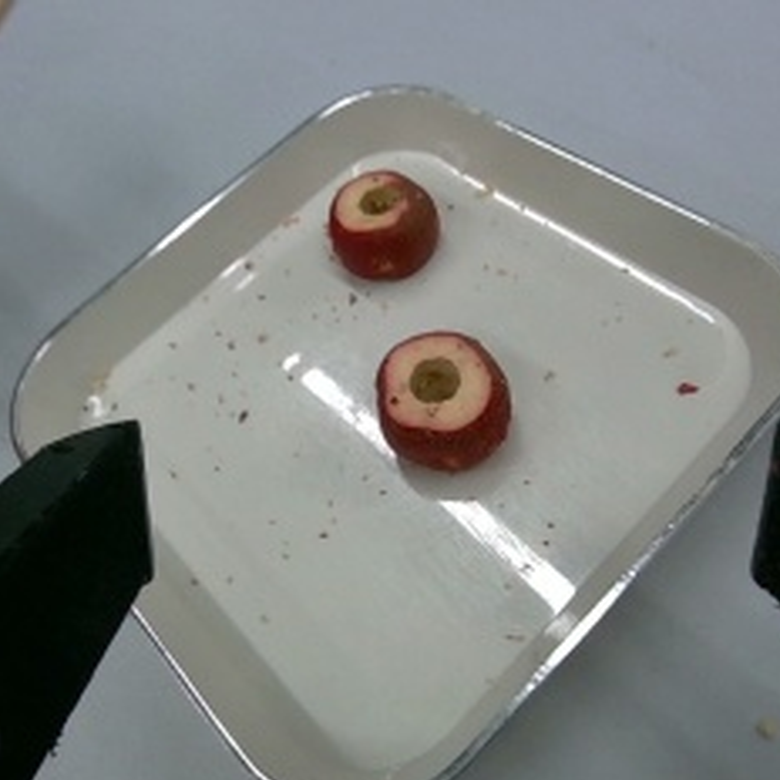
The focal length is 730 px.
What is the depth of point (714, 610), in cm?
14.3
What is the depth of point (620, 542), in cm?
15.0
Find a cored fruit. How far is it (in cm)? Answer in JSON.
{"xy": [442, 391], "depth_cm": 15.7}
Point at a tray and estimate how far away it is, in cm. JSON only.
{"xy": [374, 596], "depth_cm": 15.7}
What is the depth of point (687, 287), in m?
0.175
